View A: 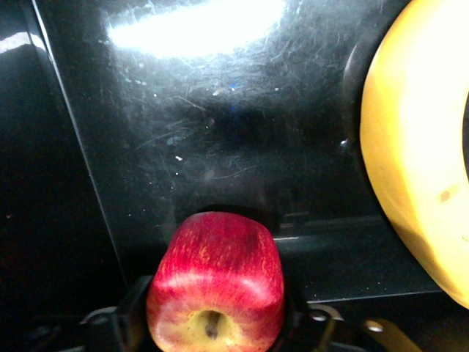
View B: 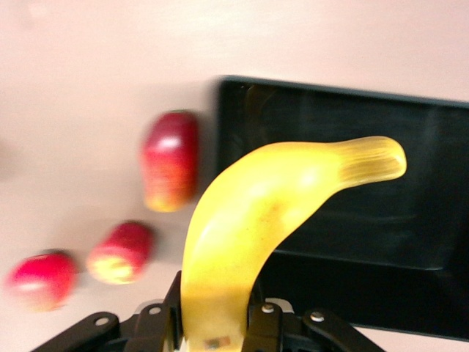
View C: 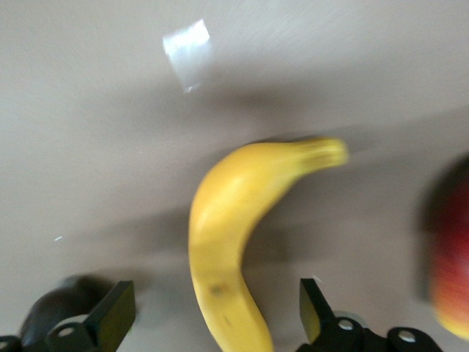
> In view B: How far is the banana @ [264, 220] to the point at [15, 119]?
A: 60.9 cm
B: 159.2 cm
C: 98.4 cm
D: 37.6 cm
D
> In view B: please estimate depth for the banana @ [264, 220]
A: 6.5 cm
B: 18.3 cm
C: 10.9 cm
C
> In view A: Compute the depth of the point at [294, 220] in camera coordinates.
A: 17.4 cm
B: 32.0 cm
A
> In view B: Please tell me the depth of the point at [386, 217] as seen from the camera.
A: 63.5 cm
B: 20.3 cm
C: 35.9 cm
C
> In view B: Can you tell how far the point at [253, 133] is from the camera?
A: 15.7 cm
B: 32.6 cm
B
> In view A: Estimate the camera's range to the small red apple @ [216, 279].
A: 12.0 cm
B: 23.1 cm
A
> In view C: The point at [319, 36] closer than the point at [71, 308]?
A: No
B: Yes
B
